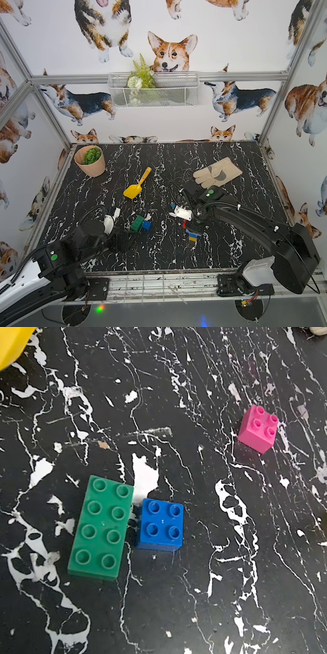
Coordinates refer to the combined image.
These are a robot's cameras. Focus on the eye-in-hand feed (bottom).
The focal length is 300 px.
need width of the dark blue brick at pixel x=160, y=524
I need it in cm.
3.2
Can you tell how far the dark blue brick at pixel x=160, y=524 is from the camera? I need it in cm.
22.2
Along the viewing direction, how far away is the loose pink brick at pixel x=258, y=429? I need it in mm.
288
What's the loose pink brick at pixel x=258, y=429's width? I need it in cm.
3.6
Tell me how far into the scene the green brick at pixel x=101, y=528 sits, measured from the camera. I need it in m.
0.204
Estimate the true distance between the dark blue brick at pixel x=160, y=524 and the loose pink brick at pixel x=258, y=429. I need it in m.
0.134
